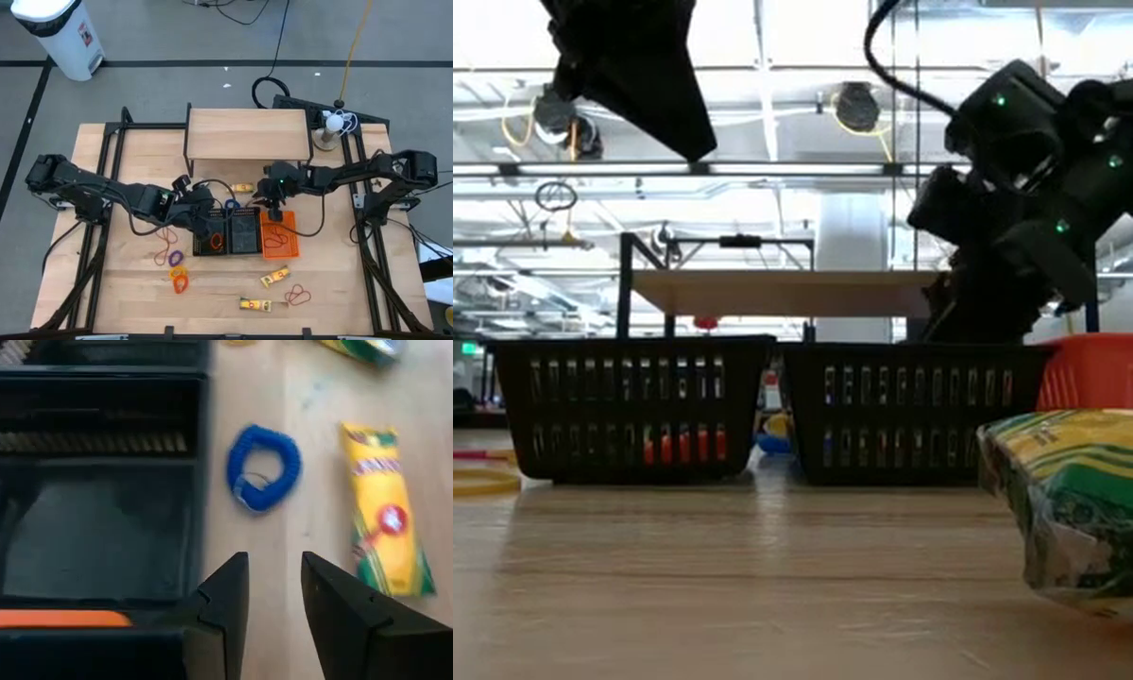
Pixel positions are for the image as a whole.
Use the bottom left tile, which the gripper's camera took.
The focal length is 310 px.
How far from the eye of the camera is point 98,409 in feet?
0.542

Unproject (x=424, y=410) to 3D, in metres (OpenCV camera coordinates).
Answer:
(0.134, -0.068, 0.198)

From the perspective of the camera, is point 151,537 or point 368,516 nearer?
point 368,516

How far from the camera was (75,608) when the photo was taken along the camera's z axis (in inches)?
6.08

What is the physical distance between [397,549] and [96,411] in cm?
16.8

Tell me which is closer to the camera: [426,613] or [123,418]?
[426,613]

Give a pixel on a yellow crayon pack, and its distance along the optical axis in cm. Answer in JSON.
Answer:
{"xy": [383, 519], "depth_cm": 14.2}

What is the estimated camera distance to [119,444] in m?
0.186

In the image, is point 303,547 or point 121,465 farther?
point 121,465

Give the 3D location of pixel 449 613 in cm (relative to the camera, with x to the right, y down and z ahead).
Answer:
(11.0, 5.1, 14.2)

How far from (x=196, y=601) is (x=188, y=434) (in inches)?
4.95

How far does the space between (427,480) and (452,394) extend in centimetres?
7.8

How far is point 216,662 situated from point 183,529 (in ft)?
0.398

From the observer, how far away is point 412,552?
5.36 inches

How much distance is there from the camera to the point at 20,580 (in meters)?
0.163

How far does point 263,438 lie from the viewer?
186mm

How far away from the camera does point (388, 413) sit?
19.9cm

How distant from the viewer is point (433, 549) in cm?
15.7
